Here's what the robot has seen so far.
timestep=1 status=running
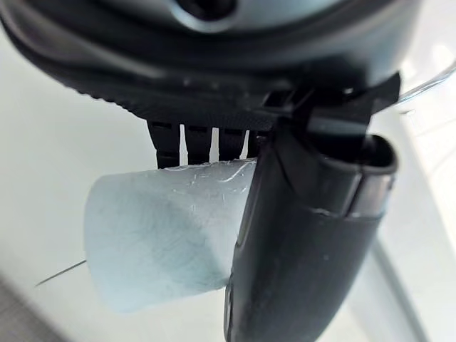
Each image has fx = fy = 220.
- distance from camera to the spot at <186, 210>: 0.093 m.
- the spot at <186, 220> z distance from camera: 0.092 m.
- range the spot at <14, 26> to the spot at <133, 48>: 0.031 m.
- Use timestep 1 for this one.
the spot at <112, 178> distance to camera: 0.097 m.
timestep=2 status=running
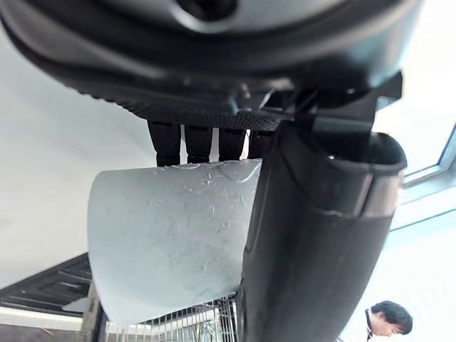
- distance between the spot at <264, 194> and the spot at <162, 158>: 0.088 m.
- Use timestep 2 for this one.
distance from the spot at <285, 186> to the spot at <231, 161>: 0.065 m.
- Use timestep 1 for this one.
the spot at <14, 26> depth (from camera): 0.047 m.
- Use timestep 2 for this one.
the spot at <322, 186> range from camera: 0.045 m.
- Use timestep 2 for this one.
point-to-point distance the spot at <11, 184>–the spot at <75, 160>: 0.083 m.
